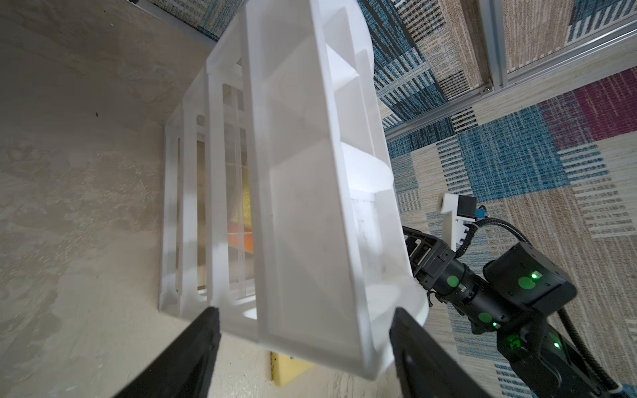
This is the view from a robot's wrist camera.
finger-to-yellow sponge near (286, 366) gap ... 30.6 cm
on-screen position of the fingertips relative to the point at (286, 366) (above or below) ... above
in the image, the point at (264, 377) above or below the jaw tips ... below
